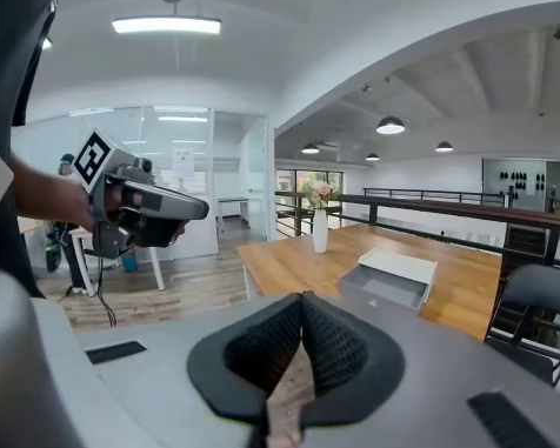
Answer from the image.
> How far is the box at (398, 275) to pixel (154, 169) (meters)? Round it.
3.2 metres.
> Compute the depth of the box at (398, 275) in camera coordinates. (Unit: meters) Round it.
0.5 metres.
> Give an estimate of the distance between pixel (454, 221) and pixel (158, 144). (Unit: meters) Round it.
7.8 metres.
> Where along the depth axis is pixel (270, 81), counting from the camera (meters)? Round it.
2.8 metres.
> What's the front-to-back distance from pixel (337, 47) to pixel (454, 221), relative to the camera (meters)? Round it.
2.8 metres.
> Which is farther away in this picture, pixel (191, 300) or pixel (194, 164)?
Pixel (194, 164).
> How far is pixel (154, 169) from me, looking through this camera (meters)? Round it.
2.4 metres.
